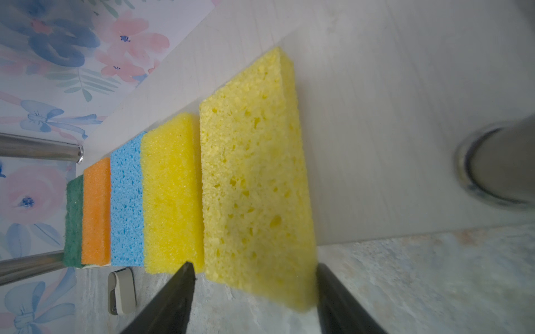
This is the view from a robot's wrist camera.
Which direction of camera yaw, left or right, would bring the orange sponge at x=97, y=179 closer to the middle of the image?
A. right B. left

B. left

Someone told to hand over the left one of the pale yellow sponge at x=259, y=225 and the dark green sponge at x=75, y=186, as seen in this photo, gives the pale yellow sponge at x=259, y=225. Was that wrong?
A. yes B. no

A. yes

Suppose the image is mirrored across its horizontal midline. Is the dark green sponge at x=75, y=186 then right or left of centre?
A. right B. left

B. left

Suppose the blue sponge at x=127, y=188 gets bumped rightward in the photo. Does that move it toward the centre?
A. no B. yes

B. yes

Sorting the blue sponge at x=127, y=188 and the pale yellow sponge at x=259, y=225 by pixel x in ascending order, which comes first, the pale yellow sponge at x=259, y=225 or the blue sponge at x=127, y=188?
A. the pale yellow sponge B. the blue sponge

B. the blue sponge

